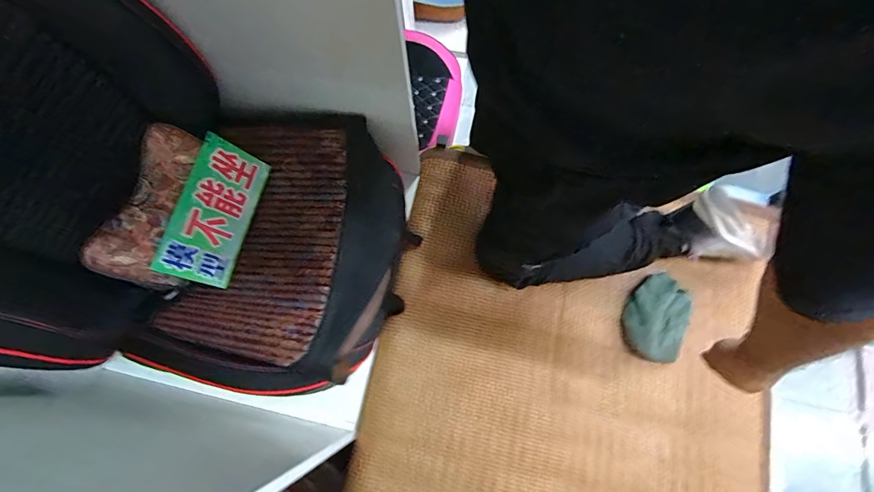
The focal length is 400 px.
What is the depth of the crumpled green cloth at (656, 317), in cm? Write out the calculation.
Edge pixels: (659, 272), (660, 363)
Real size ≈ 19.1 cm
Size in the image = sqrt((660 - 659)^2 + (363 - 272)^2) = 91 px
Distance = focal length * real size / size in the image = 400 * 19.1 / 91 = 84.0 cm
